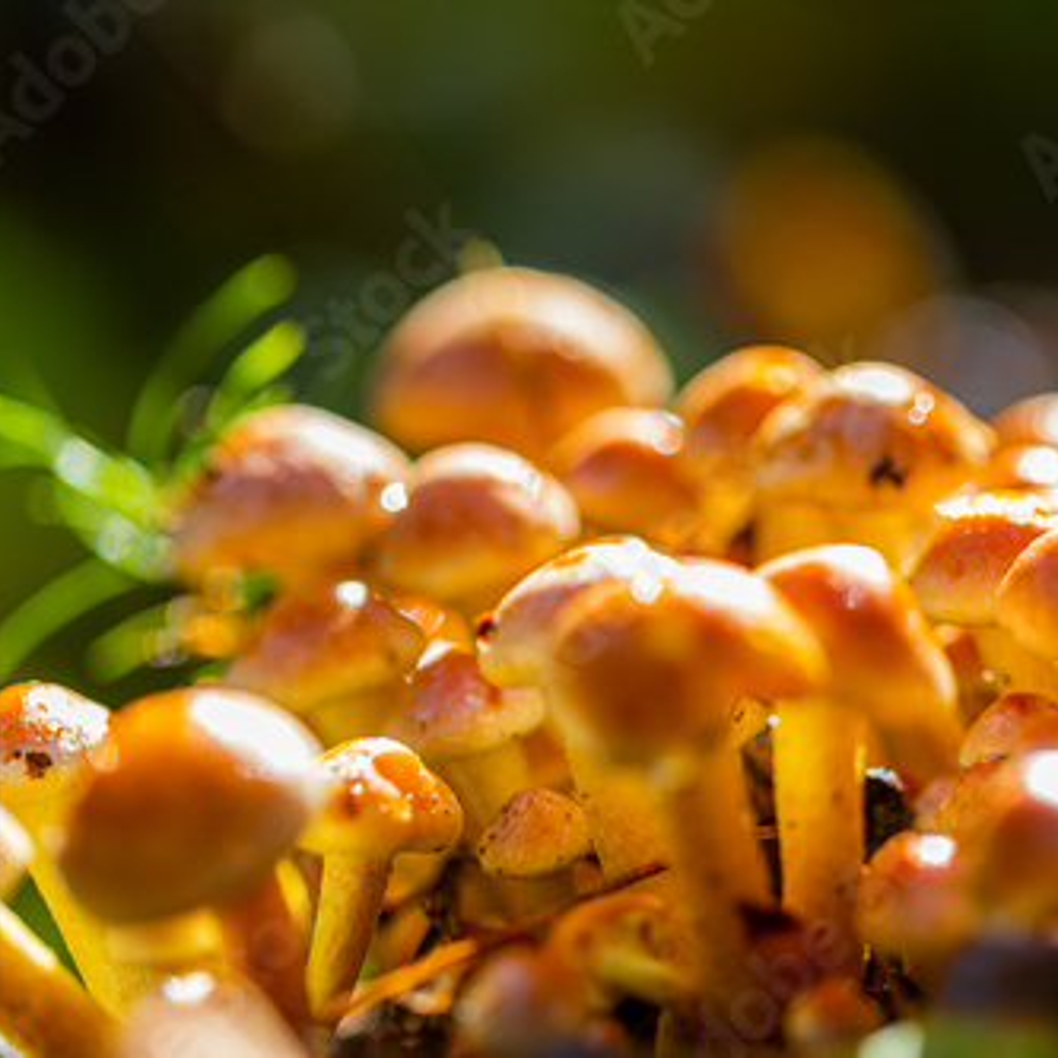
What would a ruler say the tiny immature mushroom near x=681, y=729 is, lengthwise? Roughly is fine. Say it as you would aloud.
Thirty-four millimetres.
Planning a pinch grasp on the tiny immature mushroom near x=681, y=729: how wide is it? Roughly is fine. Say it as you would aloud.
Twenty millimetres.
